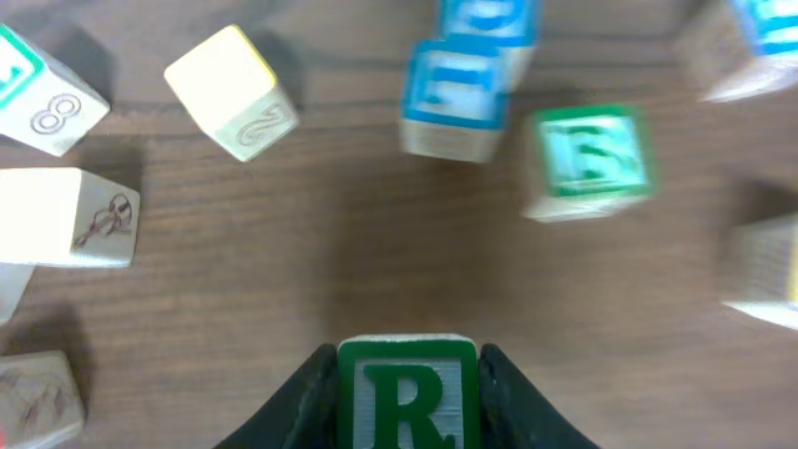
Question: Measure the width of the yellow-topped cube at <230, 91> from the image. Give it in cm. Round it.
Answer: About 3 centimeters.

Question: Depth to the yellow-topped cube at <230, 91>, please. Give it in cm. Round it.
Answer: About 13 centimeters.

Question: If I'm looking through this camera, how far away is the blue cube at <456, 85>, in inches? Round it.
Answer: About 5 inches.

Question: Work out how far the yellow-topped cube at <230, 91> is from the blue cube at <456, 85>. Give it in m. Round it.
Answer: About 0.08 meters.

